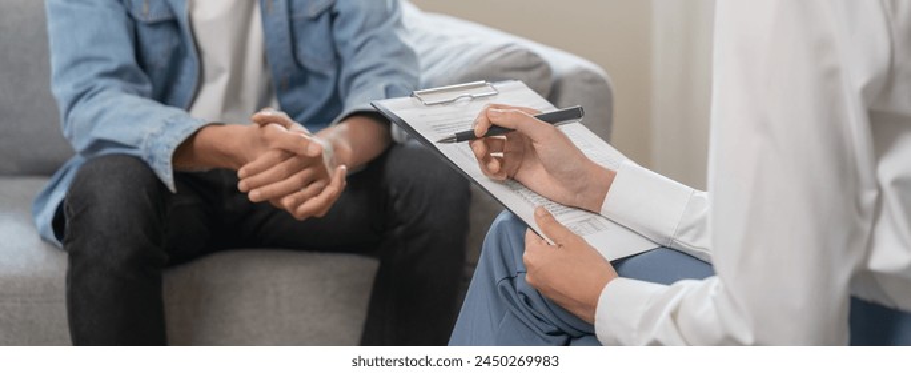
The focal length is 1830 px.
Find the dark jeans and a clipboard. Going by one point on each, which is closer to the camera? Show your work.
Dark jeans: at (223, 219), depth ≈ 213.1 cm
Clipboard: at (512, 195), depth ≈ 164.7 cm
Depths: 164.7 < 213.1
Closer to the camera: clipboard
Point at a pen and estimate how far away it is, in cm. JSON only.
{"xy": [502, 129], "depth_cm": 165.7}
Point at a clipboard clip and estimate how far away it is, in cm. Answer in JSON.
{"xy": [456, 92], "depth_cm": 173.4}
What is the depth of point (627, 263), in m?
1.574
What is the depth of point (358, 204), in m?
2.118
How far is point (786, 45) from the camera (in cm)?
130.2
